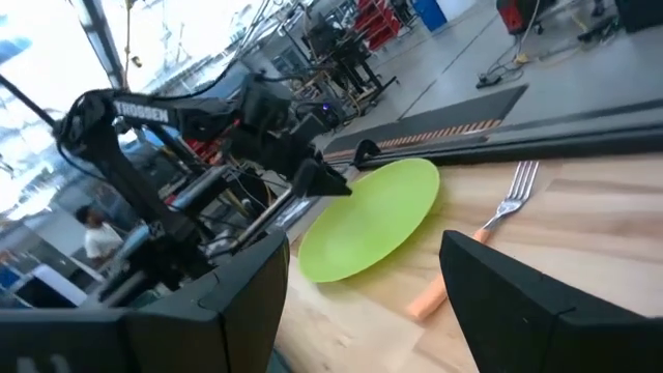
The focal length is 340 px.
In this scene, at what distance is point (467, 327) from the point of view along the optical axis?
0.091 meters

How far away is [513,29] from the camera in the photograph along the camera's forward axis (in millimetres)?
3615

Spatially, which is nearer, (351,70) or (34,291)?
(34,291)

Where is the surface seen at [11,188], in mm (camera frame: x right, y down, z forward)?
(-3360, -25, 3426)

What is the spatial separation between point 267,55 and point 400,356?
16.908ft

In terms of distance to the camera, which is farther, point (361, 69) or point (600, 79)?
point (361, 69)

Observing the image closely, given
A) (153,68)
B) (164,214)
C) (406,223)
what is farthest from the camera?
(153,68)

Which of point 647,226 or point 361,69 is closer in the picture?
point 647,226

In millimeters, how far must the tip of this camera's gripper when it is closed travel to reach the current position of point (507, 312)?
46

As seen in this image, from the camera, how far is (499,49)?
11.998ft

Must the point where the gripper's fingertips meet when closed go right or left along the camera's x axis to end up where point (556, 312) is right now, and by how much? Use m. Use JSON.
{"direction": "right", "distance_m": 0.028}

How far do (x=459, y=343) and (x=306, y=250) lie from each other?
0.315 meters

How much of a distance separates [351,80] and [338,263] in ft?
15.737

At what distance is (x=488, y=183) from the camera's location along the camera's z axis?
39.7 cm

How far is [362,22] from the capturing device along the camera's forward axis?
4.700 meters

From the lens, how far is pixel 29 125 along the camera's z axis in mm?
3452

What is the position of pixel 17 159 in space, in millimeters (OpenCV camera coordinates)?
(-3319, -325, 3438)

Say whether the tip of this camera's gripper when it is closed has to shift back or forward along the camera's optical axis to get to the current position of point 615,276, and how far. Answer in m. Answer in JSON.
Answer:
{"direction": "forward", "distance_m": 0.121}

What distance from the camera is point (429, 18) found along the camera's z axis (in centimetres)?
517.1

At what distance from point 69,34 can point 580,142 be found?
509.0cm

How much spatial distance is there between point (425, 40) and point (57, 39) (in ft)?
16.252

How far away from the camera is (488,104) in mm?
2819

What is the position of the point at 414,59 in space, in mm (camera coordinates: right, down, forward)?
(1224, -2062, 5273)

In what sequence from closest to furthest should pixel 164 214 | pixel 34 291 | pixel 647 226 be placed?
pixel 647 226 → pixel 164 214 → pixel 34 291

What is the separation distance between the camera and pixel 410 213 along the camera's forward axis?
45.6cm

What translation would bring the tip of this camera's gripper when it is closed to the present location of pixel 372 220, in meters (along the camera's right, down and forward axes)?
(0.043, 0.027, 0.404)

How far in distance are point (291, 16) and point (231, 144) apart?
16.087ft
